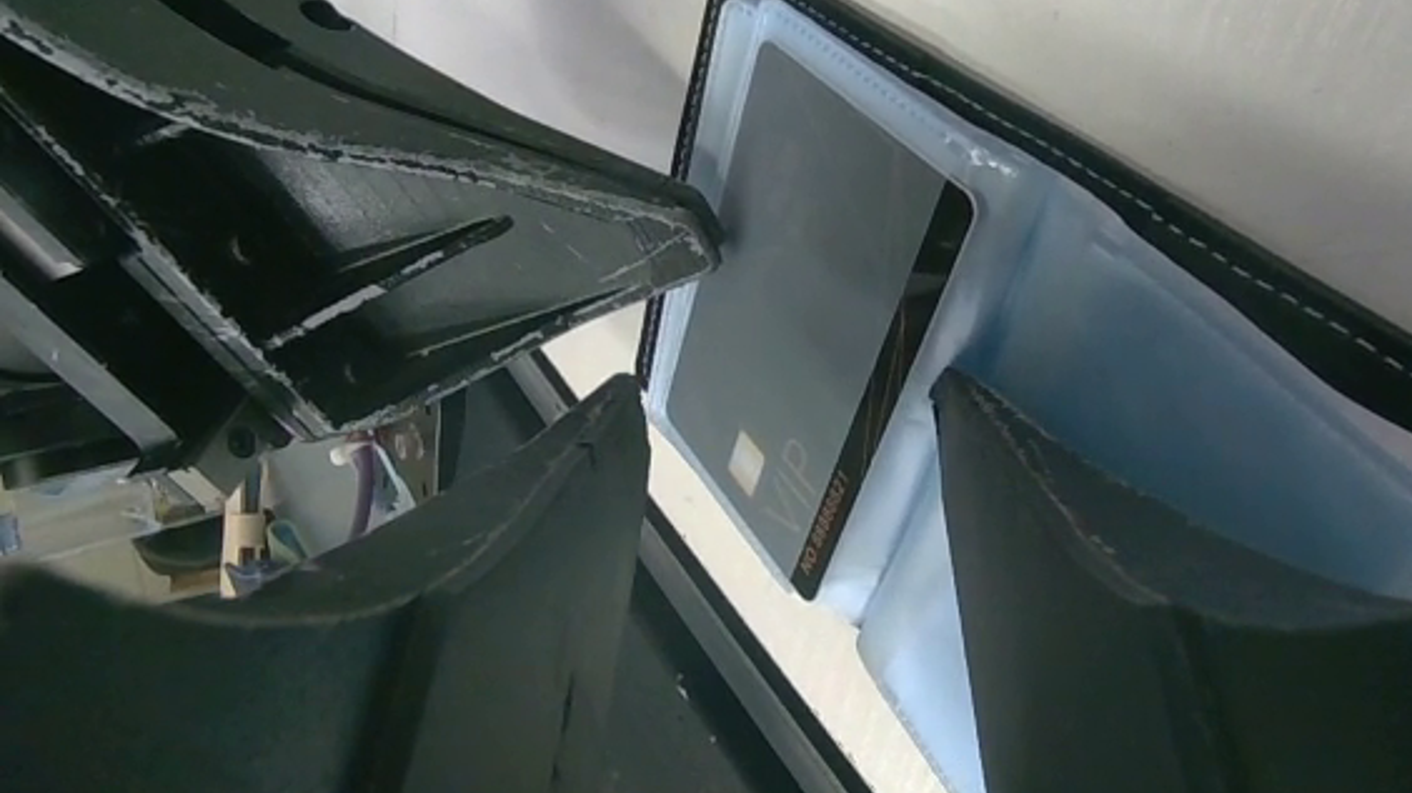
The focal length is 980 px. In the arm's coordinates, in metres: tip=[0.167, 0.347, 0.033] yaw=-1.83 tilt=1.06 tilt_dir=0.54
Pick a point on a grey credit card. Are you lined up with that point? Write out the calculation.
Grey credit card: at (847, 233)
Spot straight below the gripper: (857, 376)
Gap right in the picture ≈ -0.003 m
Gap up in the picture ≈ 0.023 m
Picture right, in the arm's axes = (cos(yaw), sin(yaw)) = (cos(-1.83), sin(-1.83)) = (-0.256, -0.967)
Picture up, in the arm's axes = (-sin(yaw), cos(yaw)) = (0.967, -0.256)
Move = gap right × picture right + gap up × picture up = -0.003 × (-0.256, -0.967) + 0.023 × (0.967, -0.256) = (0.023, -0.003) m
Target = tip + move = (0.167, 0.347) + (0.023, -0.003) = (0.190, 0.344) m
Length of the move = √(0.023² + (-0.003)²) = 0.023 m
Lined up (within 0.02 m)? 0.023 ≥ 0.02, so no
